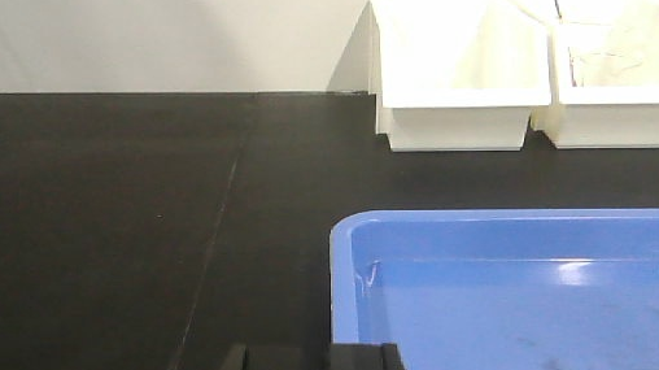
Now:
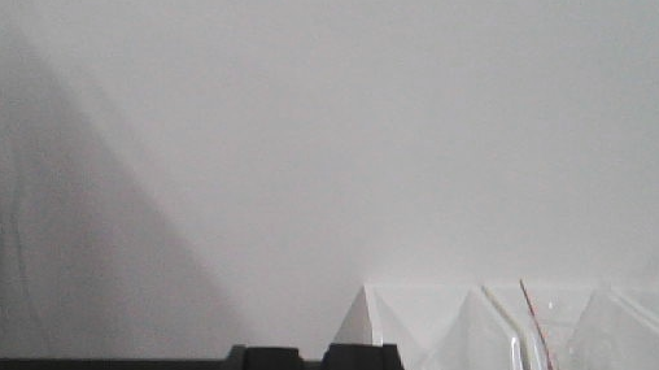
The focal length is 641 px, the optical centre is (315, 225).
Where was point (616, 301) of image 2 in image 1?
[657, 1]
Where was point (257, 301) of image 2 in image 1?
[250, 21]
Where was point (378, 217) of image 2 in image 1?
out of view
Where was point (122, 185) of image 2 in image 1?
out of view
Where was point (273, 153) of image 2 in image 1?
out of view
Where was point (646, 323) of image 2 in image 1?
out of view
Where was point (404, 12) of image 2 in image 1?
out of view
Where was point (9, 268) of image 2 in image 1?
out of view
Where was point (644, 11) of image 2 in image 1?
out of view
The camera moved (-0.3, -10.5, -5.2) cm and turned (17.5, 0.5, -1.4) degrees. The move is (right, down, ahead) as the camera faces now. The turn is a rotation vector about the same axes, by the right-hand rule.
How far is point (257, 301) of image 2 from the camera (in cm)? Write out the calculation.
Same point in image 1: (250, 21)
Lens distortion: small
Corrected for the turn = (250, 21) rotated by (-17.5, -0.5, 1.4) degrees = (250, 222)
Shift in y = 222 − 301 = -79 px
Pixels from centre = 222 − 225 = -3 px
Depth = (focal length × move down − pixels from centre × move ahead) ÷ shift = (641 × (-10.5) − (-3) × (-5.2)) ÷ (-79) = (-6730.5 − 15.6) ÷ (-79) = -6746.1 ÷ (-79) = 85.4 cm
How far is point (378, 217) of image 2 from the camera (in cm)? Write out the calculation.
Same point in image 1: out of view, so can't triangulate
Depth by eye ≈ 84.1 cm
